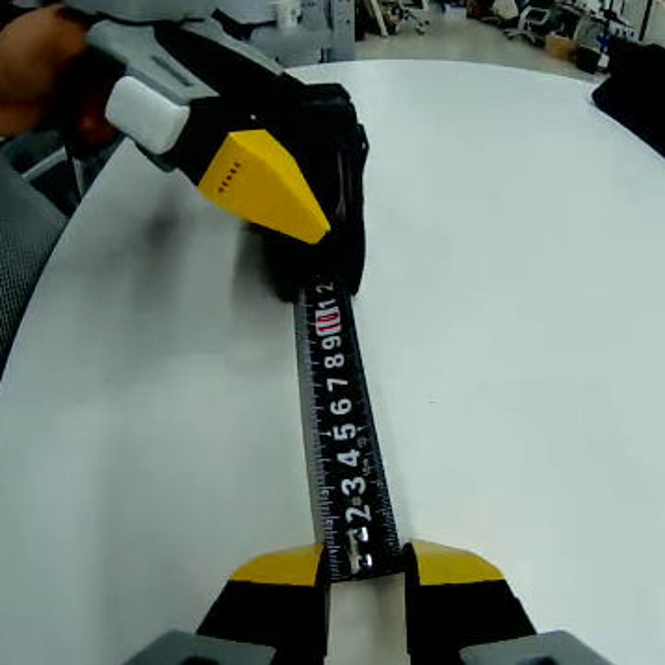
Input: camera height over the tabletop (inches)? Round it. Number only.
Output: 6
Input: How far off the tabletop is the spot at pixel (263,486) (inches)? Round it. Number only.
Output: 0
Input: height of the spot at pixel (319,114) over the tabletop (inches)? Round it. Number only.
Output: 3
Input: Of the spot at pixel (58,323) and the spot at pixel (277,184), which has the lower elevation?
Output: spot at pixel (58,323)
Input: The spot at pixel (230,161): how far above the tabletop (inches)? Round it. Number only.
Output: 3
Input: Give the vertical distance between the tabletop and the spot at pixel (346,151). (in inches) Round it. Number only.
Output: 3
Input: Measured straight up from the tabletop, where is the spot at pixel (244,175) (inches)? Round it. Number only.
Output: 3
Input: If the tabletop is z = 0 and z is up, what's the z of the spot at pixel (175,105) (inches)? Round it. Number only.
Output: 4
